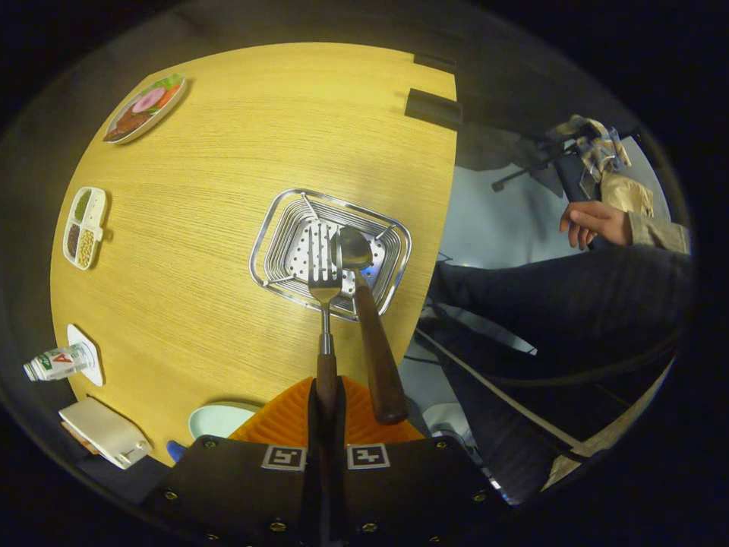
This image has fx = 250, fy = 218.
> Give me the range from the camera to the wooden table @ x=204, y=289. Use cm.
It's about 24 cm away.
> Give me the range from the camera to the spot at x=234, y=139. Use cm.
It's about 24 cm away.
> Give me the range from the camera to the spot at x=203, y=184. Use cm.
It's about 23 cm away.
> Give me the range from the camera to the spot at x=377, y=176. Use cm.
It's about 25 cm away.
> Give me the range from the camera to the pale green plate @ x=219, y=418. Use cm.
It's about 23 cm away.
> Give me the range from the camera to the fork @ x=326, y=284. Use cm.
It's about 17 cm away.
